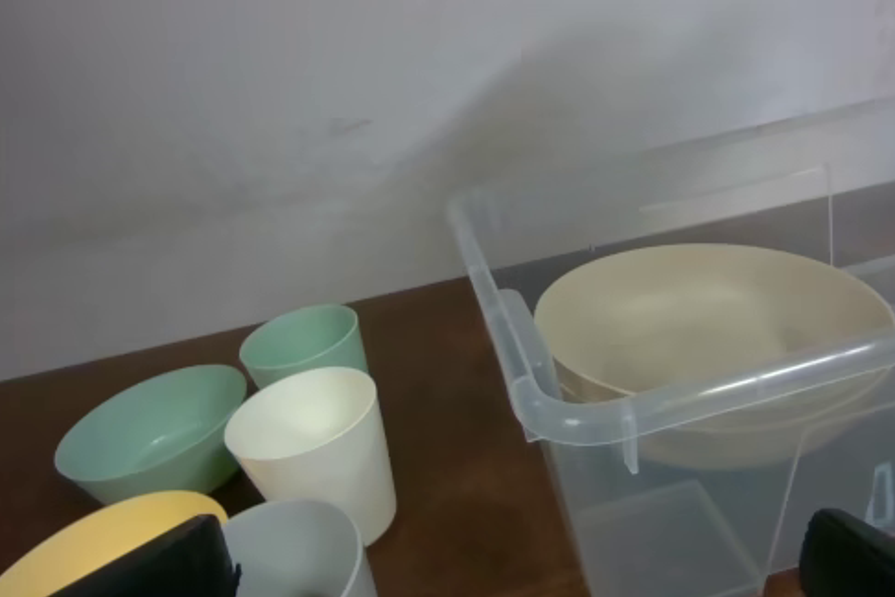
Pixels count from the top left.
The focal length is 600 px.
Which side of the green bowl at 142,448 would you tap to send it away from the middle of the picture, right or left?
A. left
B. right
B. right
Does the part of the green bowl at 142,448 lie within pixel columns width / 2 to width?
A. yes
B. no
B. no
